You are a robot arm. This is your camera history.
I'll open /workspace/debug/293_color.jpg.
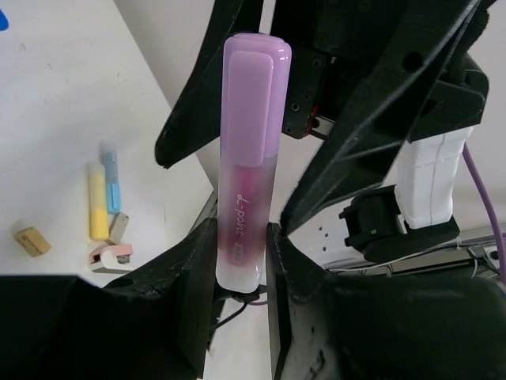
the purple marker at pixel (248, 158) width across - 0.9 inches
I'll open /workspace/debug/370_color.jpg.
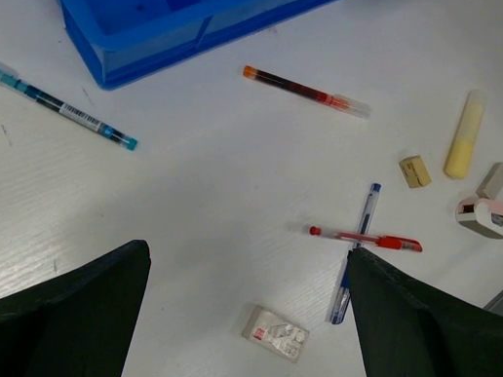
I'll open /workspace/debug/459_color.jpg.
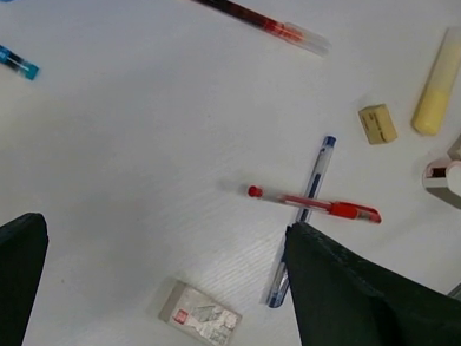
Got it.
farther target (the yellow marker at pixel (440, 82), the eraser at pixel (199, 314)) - The yellow marker
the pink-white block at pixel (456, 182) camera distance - 16.6 inches
